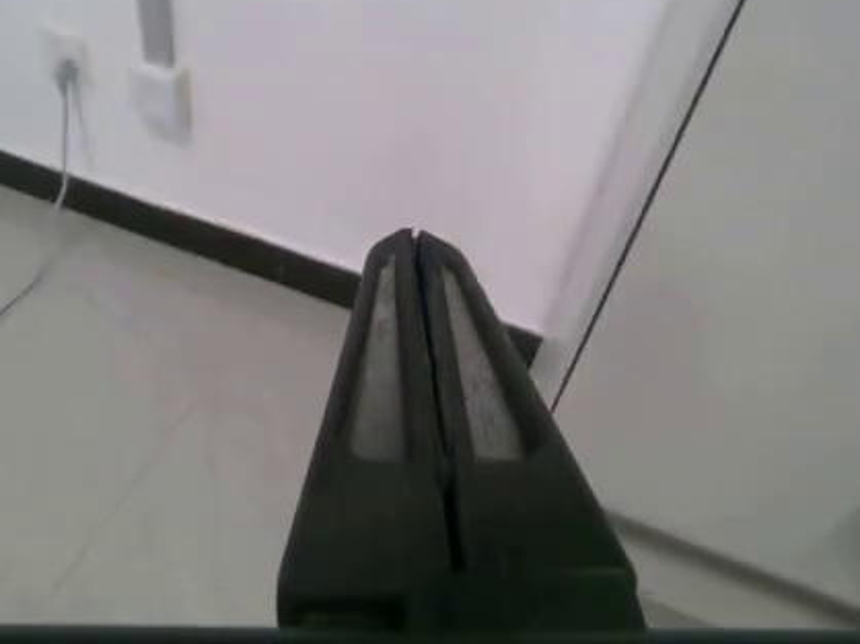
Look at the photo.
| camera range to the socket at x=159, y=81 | 73.8 centimetres |
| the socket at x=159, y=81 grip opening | 6.1 centimetres |
